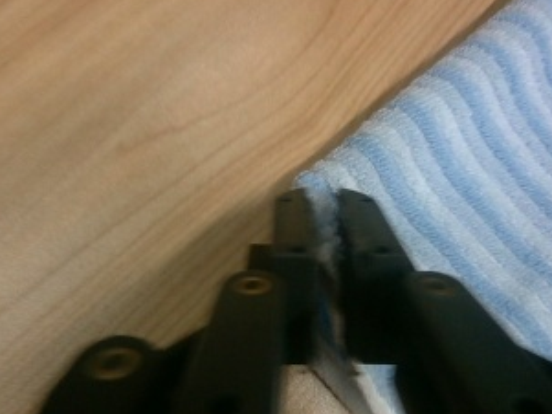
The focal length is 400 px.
Input: I need to know which is nearer the camera, point column 101, row 77 or point column 426, row 356.
Output: point column 426, row 356
Input: What's the range from the camera to point column 464, row 187? Report lengths in millimeters.
Output: 116 mm
Input: What distance separates point column 178, row 310 from the camera? Report lengths in millimeters.
Output: 107 mm
Input: How far is point column 532, row 77 from where the picture was taken? Report lengths in millimeters.
Output: 133 mm
Input: If I drew a straight line from point column 101, row 77 to point column 532, row 77, how long would it be? Report lengths in millimeters.
Output: 140 mm
Input: What is the distance between the camera and point column 98, row 19? Report lengths in millimeters.
Output: 123 mm
Input: What is the Euclidean distance between point column 118, row 76 and point column 98, row 19? Report lengths in millimeters.
Output: 20 mm
Input: What depth would a depth sensor at the camera report for point column 118, row 76? Report lengths in millimeters.
Output: 120 mm
